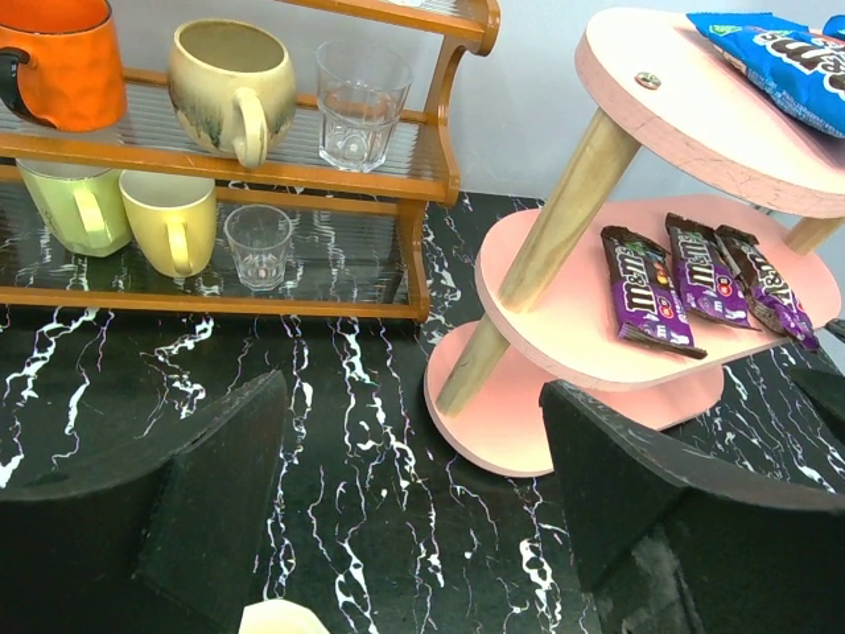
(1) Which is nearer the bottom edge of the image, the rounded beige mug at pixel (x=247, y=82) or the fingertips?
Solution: the fingertips
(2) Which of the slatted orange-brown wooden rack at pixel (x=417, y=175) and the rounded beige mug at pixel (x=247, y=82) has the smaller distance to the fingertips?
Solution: rounded beige mug
